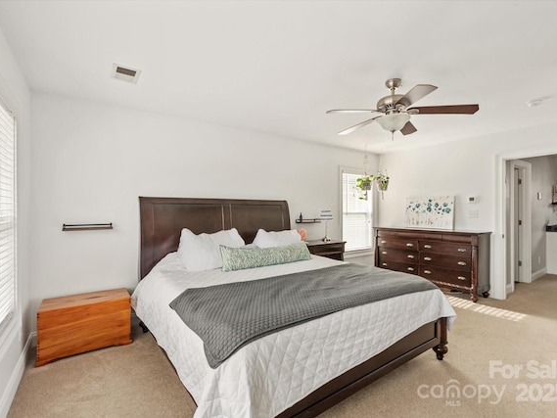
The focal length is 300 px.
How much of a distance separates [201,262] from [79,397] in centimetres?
137

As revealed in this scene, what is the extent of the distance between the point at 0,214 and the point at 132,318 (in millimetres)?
1852

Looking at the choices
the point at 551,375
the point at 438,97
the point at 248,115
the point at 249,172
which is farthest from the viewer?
the point at 249,172

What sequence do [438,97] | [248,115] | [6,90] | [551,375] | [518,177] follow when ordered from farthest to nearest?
[518,177]
[248,115]
[438,97]
[551,375]
[6,90]

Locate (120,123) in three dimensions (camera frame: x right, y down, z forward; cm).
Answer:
(-174, -94, 329)

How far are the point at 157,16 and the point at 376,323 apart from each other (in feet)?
7.97

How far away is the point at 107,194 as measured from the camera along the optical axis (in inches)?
126

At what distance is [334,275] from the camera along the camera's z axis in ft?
9.17

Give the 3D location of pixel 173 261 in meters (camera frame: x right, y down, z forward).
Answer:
(-1.11, 0.56, 3.14)

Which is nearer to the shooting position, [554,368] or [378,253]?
[554,368]

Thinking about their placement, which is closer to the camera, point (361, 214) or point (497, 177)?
point (497, 177)

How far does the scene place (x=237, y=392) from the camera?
141 cm

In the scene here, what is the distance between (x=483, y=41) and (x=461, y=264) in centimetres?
329

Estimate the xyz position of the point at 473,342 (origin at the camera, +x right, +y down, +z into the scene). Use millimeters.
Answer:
(1944, 1329, 2991)

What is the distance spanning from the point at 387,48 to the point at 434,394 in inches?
98.8

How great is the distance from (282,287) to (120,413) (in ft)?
4.46

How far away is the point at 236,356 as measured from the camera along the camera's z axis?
4.80 ft

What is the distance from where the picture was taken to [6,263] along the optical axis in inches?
81.1

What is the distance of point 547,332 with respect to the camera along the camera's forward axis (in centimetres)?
320

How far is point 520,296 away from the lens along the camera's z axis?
452 centimetres

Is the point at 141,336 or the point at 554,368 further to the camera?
the point at 141,336

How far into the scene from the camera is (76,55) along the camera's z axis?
2.22 m

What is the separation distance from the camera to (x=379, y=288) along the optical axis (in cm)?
231
